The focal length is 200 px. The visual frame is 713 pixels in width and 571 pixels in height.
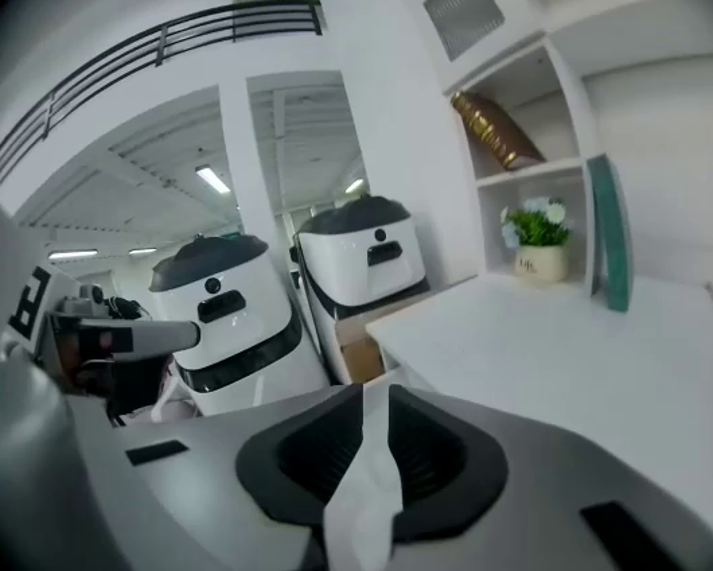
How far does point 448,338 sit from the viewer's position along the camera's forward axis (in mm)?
304

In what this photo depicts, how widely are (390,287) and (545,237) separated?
0.60 m

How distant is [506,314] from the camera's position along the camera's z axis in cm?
30.9

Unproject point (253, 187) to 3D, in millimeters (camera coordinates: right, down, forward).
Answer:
(-724, -676, 1288)

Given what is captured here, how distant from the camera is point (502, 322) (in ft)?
0.95

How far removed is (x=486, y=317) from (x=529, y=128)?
52.4cm

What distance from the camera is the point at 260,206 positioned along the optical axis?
52.00 inches

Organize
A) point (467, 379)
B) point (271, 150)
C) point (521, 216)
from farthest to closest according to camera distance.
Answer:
point (271, 150) > point (521, 216) > point (467, 379)

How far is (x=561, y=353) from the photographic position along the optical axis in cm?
18.2

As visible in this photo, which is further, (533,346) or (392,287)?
(392,287)

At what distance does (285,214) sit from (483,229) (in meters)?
3.77

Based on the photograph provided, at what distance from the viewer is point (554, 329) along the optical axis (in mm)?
225

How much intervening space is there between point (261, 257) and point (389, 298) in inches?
21.22

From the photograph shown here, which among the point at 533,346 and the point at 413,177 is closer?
the point at 533,346

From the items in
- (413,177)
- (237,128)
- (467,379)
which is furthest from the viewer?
(237,128)

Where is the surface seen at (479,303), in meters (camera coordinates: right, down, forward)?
(0.254, 0.037, 0.375)

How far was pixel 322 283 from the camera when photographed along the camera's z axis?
2.824 ft

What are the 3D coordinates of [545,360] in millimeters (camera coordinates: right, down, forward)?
(240, 96, 187)

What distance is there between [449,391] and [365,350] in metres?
0.36

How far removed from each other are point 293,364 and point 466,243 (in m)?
0.90

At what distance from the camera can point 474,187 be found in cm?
43.9

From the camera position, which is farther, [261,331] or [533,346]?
[261,331]

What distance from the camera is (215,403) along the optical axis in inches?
24.77
